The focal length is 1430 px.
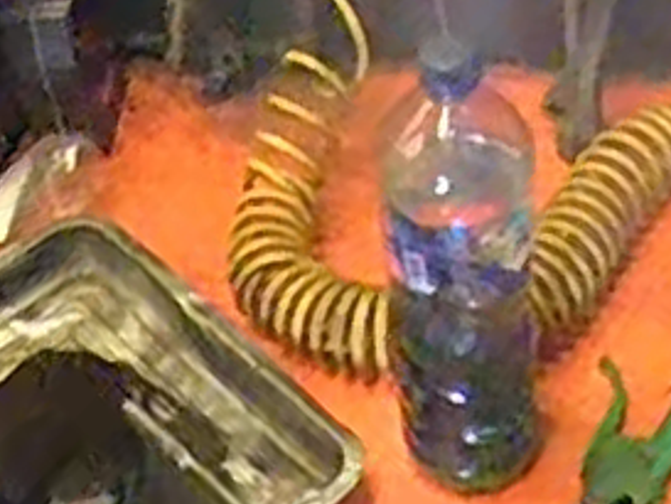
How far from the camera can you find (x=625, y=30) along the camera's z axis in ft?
3.50

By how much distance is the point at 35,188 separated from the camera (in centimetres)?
111.8

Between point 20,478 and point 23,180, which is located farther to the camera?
point 23,180

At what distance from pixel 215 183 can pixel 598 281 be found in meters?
0.30

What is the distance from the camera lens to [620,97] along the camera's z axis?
1093mm

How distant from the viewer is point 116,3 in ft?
3.84

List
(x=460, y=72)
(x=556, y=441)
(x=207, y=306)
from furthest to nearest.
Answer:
(x=207, y=306), (x=556, y=441), (x=460, y=72)

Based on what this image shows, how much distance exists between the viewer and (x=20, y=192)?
111.4cm

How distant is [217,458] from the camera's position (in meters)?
0.95

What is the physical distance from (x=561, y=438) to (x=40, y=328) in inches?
15.06

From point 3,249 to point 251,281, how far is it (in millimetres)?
194

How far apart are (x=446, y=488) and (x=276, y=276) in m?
0.19

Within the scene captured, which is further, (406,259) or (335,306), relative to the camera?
(335,306)

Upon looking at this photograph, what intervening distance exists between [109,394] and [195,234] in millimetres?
134

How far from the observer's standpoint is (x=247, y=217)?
1.04m

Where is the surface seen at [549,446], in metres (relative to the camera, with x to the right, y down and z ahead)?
(0.131, 0.119, 0.896)

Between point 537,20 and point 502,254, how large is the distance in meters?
0.37

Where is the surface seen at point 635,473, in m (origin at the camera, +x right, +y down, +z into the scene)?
(0.182, 0.134, 0.891)

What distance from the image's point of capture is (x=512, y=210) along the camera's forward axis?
2.614 ft

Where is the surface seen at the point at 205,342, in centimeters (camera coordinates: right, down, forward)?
(-9.0, 6.3, 98.9)

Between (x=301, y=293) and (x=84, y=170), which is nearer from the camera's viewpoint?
(x=301, y=293)

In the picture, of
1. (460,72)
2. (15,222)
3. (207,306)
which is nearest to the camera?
(460,72)

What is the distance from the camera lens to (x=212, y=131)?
1141 millimetres
